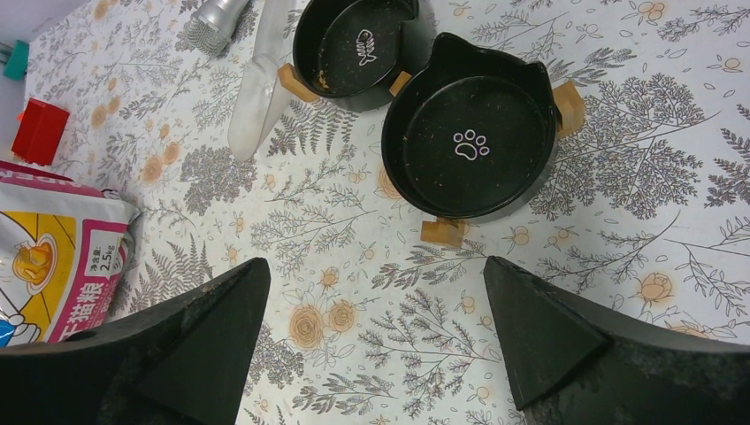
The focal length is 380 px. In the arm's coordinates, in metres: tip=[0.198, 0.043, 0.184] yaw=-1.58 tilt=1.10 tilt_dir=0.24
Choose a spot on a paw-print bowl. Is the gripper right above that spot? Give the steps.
Paw-print bowl: pixel (472, 117)
Going straight down, the gripper lands at: (476, 273)
Offset right in the image ~ 0.007 m
Offset up in the image ~ 0.123 m
Image right, in the arm's axes = (cos(yaw), sin(yaw)) = (cos(-1.58), sin(-1.58)) = (-0.009, -1.000)
Image up, in the arm's axes = (-sin(yaw), cos(yaw)) = (1.000, -0.009)
Move = offset right * image right + offset up * image up = 0.007 * (-0.009, -1.000) + 0.123 * (1.000, -0.009) = (0.123, -0.008) m
Target = tip + move = (0.198, 0.043) + (0.123, -0.008) = (0.321, 0.035) m
Distance to move = sqrt(0.123**2 + (-0.008)**2) = 0.123 m
Lined up (within 0.02 m)? 0.123 >= 0.02, so no
